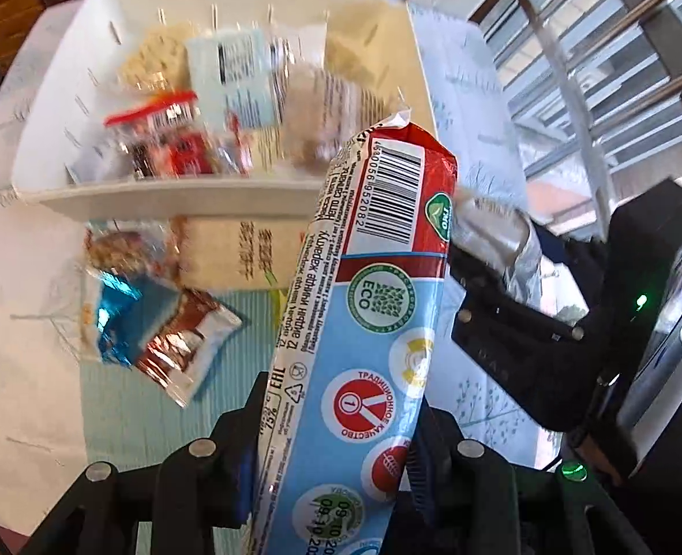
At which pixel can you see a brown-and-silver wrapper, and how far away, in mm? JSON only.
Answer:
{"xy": [185, 356], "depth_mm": 250}

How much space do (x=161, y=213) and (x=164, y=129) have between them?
79 millimetres

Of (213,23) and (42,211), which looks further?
(213,23)

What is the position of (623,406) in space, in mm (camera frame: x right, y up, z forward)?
(118, -52, 105)

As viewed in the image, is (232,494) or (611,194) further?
(611,194)

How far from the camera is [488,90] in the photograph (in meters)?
0.39

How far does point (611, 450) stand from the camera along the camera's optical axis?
0.11 m

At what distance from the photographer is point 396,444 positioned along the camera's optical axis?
8.1cm

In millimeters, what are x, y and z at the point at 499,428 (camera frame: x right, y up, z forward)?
(168, -156, 322)

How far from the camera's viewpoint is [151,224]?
0.854ft

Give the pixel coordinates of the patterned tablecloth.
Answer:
(26, 363)

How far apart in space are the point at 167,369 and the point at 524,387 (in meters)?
0.25

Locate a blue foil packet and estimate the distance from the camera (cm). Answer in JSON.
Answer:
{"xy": [119, 317], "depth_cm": 22.9}

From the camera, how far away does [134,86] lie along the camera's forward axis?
0.25m

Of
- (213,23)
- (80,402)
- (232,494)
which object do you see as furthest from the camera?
(213,23)

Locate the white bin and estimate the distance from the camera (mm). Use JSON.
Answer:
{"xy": [172, 195], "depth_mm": 216}

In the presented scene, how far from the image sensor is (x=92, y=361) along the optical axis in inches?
9.45

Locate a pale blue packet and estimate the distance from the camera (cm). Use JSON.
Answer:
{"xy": [231, 74], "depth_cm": 26.1}

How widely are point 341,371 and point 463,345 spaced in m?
0.11

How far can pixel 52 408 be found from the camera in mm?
221

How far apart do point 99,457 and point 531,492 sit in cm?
32.1

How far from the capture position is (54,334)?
233mm
